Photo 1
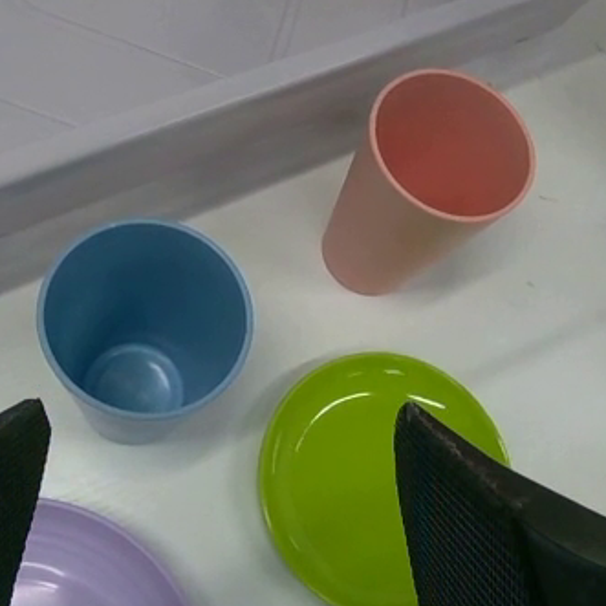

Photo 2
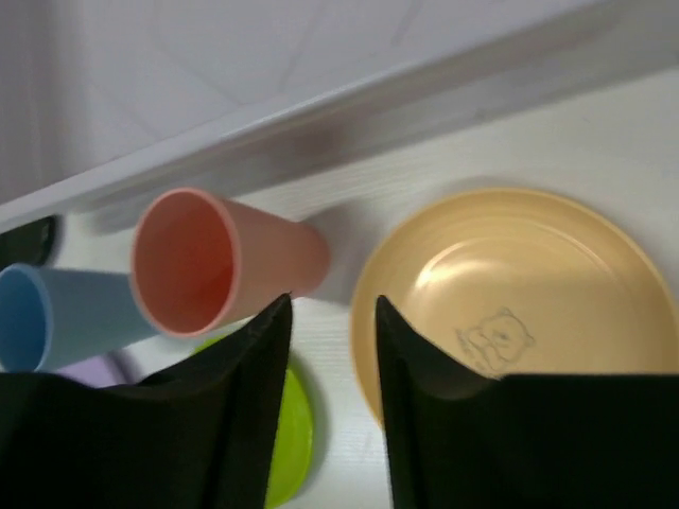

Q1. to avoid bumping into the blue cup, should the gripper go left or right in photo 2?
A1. right

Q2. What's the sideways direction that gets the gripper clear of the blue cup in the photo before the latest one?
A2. right

